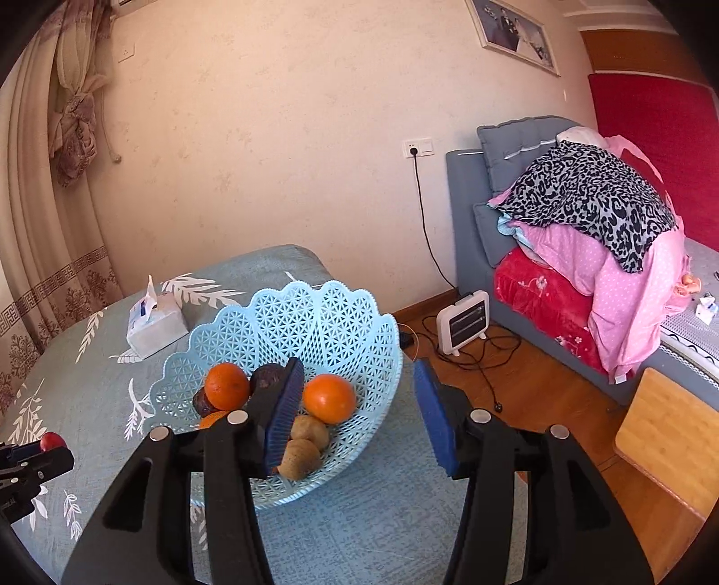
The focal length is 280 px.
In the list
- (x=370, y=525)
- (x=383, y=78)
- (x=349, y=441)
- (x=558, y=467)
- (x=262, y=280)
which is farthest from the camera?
(x=383, y=78)

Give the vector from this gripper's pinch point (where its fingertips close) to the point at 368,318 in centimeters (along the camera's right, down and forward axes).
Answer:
(0.9, -1.8, 9.0)

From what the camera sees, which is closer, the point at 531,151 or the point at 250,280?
the point at 250,280

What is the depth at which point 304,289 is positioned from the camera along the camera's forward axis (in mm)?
265

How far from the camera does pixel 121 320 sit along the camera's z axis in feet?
1.335

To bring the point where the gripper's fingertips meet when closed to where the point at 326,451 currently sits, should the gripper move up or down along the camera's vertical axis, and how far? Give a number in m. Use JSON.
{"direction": "down", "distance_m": 0.068}

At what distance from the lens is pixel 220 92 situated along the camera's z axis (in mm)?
817

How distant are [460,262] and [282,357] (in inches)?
55.81

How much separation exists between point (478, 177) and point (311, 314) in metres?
1.365

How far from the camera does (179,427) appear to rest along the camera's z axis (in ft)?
0.579

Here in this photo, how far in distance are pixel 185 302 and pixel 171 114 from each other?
944 millimetres

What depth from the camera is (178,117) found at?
0.789 metres

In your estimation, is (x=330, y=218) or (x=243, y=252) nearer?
(x=243, y=252)

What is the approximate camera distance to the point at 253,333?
0.885 ft

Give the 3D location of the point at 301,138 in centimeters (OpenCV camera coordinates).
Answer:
(-23.2, -66.3, 102.5)

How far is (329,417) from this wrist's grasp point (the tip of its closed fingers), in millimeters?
64

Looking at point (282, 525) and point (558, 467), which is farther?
point (282, 525)

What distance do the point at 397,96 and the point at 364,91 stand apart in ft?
0.581

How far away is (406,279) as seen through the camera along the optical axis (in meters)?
1.469

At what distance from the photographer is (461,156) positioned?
4.031ft

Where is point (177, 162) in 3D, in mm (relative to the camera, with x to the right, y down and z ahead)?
(-732, -545, 868)

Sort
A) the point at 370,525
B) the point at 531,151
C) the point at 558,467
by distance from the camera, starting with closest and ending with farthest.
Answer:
the point at 558,467, the point at 370,525, the point at 531,151

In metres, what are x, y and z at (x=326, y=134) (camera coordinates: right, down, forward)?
(-0.130, -0.696, 1.054)

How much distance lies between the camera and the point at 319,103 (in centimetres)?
98.6

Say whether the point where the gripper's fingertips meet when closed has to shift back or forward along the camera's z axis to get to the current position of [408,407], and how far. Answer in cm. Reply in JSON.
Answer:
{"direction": "forward", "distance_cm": 5.9}

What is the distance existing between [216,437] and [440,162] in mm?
1509

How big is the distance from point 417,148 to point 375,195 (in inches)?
13.38
